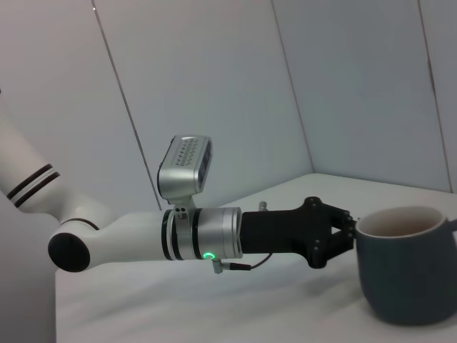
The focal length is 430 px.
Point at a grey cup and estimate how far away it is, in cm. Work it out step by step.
Pixel: (407, 250)
Edges: (406, 207), (406, 324)
Size in the image = 324 − 207 = 117 px
True size ≈ 11.0 cm
Distance from the camera = focal length × true size ÷ size in the image = 430 × 11.0 ÷ 117 = 40.4 cm
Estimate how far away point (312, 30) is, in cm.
85.9
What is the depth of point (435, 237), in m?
0.377
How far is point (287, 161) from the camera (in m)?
1.017
